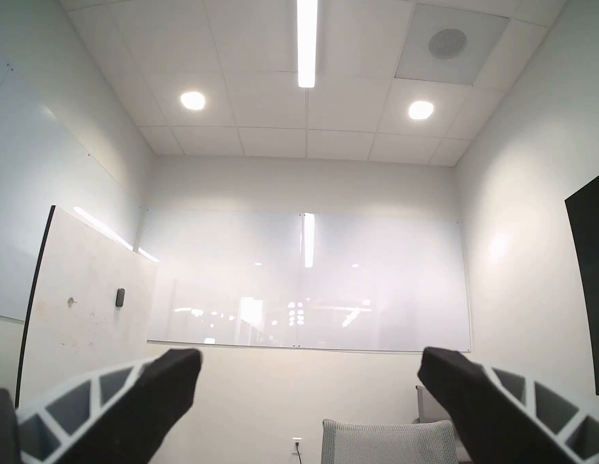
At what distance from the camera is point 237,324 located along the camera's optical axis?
277.4 centimetres

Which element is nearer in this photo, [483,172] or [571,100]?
[571,100]

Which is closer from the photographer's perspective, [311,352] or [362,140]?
[311,352]

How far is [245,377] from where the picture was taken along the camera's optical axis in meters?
2.608

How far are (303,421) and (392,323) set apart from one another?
1.092m

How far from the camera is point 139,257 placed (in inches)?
96.44

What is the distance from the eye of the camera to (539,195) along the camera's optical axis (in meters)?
1.922

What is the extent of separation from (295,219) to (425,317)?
146.2 cm

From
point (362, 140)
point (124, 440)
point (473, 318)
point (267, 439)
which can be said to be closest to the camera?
point (124, 440)

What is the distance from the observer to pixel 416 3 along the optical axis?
5.934ft

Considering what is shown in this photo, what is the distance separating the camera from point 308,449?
7.783 feet

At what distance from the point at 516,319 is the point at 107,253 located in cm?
274.4

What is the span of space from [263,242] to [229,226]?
0.363 meters

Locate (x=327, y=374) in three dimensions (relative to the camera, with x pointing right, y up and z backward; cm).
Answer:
(22.9, -114.9, -258.9)

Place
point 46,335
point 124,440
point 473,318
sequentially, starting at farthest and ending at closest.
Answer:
point 473,318, point 46,335, point 124,440

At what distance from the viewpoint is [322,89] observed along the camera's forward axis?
251.8 cm

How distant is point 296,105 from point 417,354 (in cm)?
226.1

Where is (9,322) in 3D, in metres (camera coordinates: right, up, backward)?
(-1.591, -0.464, -1.582)

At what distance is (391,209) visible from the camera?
315.1cm

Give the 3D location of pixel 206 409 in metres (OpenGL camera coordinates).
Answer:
(-0.767, -1.417, -2.522)

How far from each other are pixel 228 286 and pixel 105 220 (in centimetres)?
112.3

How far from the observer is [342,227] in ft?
10.138
